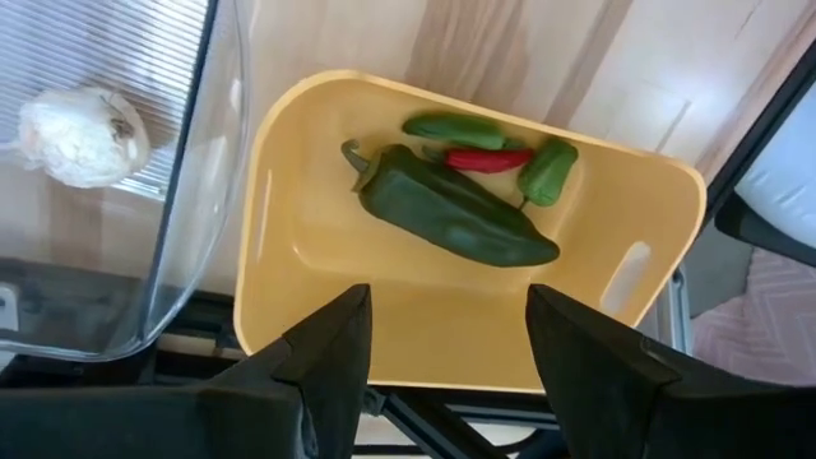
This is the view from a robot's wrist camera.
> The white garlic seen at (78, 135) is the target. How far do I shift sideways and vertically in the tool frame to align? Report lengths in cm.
Left: 14.5 centimeters / up: 3.6 centimeters
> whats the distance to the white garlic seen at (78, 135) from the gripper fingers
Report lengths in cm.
Around 16.5 centimeters
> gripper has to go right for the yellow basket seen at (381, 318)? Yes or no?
No
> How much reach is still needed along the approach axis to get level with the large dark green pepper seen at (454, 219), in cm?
Around 11.6 centimeters
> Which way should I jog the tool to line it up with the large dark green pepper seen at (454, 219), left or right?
Right
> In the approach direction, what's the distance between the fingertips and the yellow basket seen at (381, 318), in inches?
Around 4.6 inches
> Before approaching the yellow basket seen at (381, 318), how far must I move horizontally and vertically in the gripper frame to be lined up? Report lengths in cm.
Left: 2.9 centimeters / down: 7.6 centimeters
